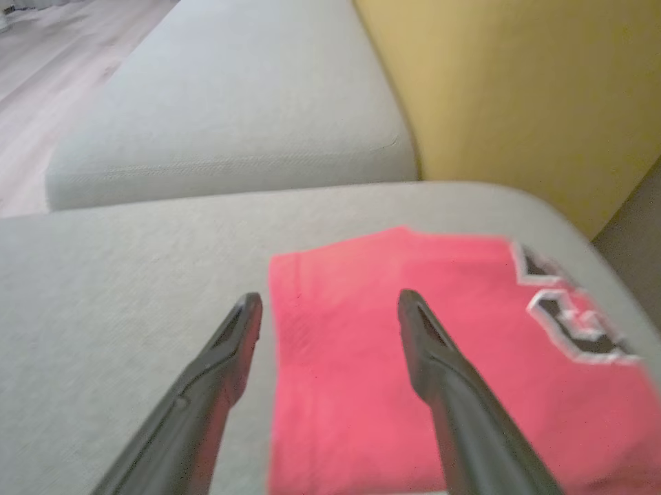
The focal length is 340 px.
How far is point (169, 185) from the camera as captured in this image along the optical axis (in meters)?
0.463

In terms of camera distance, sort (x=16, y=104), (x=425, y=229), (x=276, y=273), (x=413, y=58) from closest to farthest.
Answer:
(x=276, y=273), (x=425, y=229), (x=413, y=58), (x=16, y=104)

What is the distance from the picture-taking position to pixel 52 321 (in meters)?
0.234

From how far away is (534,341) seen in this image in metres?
0.163

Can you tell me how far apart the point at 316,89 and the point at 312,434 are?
0.533 meters

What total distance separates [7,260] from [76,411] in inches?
7.32

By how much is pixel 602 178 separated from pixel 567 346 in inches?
16.39

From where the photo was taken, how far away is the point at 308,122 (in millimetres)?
493

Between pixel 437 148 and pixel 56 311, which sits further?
pixel 437 148

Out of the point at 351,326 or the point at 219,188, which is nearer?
the point at 351,326

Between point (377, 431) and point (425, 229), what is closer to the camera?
point (377, 431)

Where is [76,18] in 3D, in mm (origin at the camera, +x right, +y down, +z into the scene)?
(-1821, -1643, 2433)

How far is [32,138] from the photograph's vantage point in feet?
4.022

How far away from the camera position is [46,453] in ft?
0.567

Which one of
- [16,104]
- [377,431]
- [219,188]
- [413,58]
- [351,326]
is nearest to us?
[377,431]

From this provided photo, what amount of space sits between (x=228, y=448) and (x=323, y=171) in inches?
14.50

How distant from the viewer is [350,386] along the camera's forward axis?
0.150m

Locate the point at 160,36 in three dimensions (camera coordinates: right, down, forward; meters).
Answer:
(-0.375, -0.468, 0.767)

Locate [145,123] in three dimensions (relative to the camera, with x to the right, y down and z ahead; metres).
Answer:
(-0.267, -0.179, 0.497)

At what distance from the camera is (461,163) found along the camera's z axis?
0.456 metres

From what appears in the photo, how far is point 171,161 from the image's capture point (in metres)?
0.463

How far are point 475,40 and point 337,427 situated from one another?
0.409 m

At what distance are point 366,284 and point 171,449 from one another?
0.449ft
